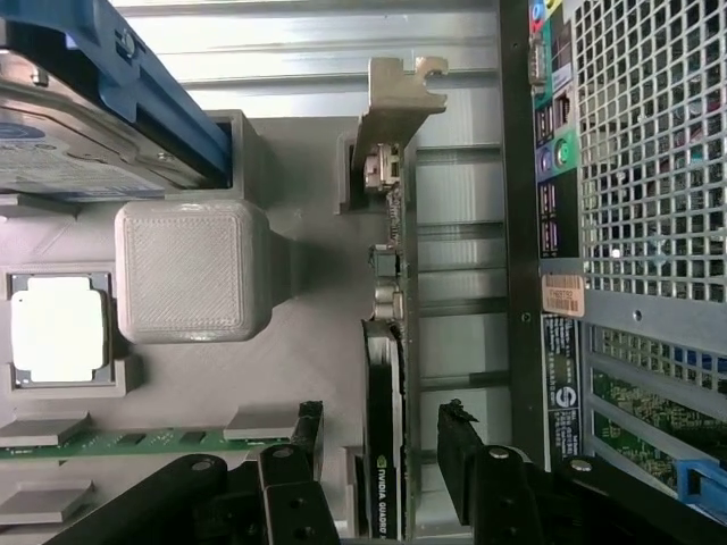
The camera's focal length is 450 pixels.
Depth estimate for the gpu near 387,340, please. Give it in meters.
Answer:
0.157
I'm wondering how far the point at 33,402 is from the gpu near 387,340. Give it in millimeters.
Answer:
189
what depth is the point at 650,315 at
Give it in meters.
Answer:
0.140
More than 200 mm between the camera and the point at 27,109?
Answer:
No
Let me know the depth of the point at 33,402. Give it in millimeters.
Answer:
221
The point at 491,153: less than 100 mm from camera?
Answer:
No
